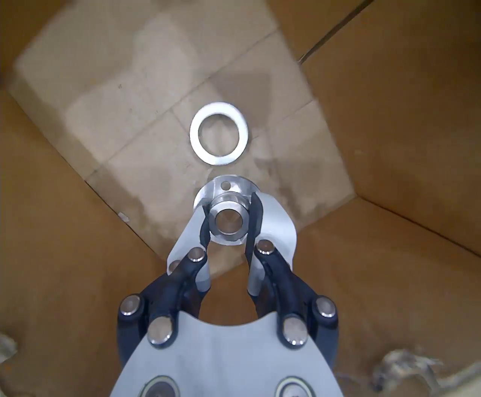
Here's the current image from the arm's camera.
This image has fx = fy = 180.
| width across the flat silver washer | 2.1 inches. |
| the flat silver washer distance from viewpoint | 6.7 inches. |
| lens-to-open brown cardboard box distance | 3.6 inches. |
